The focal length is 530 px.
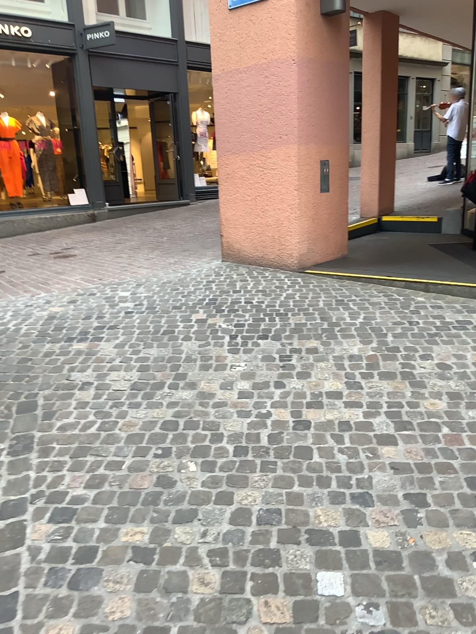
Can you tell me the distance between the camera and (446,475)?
7.18ft

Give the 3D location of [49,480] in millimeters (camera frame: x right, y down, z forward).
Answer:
(-824, 750, 2326)

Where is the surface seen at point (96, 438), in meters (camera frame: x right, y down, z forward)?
(-0.69, 0.64, 2.62)

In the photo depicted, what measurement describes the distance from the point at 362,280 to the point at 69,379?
2.70 m

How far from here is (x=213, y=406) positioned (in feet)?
9.27

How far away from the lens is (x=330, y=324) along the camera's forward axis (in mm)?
3797

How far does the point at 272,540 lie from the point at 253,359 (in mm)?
1499

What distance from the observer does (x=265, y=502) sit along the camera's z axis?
6.92 ft

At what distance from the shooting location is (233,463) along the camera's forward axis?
236 centimetres

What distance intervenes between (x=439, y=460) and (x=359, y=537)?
0.59 meters

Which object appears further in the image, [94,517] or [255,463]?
[255,463]

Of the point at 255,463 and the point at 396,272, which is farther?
the point at 396,272

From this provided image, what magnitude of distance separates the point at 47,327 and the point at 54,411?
1.34 meters

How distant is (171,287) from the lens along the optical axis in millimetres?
4906

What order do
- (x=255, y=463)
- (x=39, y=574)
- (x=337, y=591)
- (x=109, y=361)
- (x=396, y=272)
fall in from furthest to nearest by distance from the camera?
(x=396, y=272), (x=109, y=361), (x=255, y=463), (x=39, y=574), (x=337, y=591)

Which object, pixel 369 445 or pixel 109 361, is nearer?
pixel 369 445

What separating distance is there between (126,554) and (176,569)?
20 centimetres

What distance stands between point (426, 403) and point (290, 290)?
6.74 ft

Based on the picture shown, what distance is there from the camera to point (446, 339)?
342cm

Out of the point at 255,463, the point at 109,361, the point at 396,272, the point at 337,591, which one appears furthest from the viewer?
the point at 396,272

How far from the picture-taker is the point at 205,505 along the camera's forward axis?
2117mm

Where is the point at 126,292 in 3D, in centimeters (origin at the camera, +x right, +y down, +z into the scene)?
(-101, -16, 482)

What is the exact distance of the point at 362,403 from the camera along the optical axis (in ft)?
9.11
